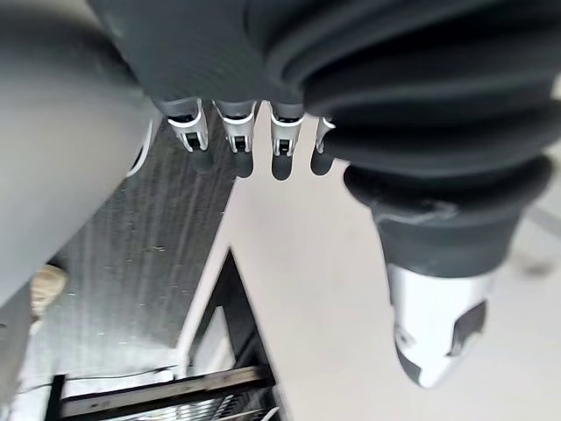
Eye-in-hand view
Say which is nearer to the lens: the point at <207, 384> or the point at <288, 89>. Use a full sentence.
When the point at <207, 384> and the point at <288, 89> are compared by distance to the camera, the closer is the point at <288, 89>.
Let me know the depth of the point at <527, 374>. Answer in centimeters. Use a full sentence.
Relative to the camera, the point at <527, 374> sits at a depth of 18.7 centimeters.
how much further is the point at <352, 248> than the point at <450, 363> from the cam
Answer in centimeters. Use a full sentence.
The depth offset of the point at <352, 248> relative to the point at <450, 363> is 27.4 centimeters.
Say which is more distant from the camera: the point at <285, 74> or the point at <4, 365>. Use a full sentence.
Given the point at <285, 74> and the point at <4, 365>, the farther one from the lens is the point at <4, 365>.
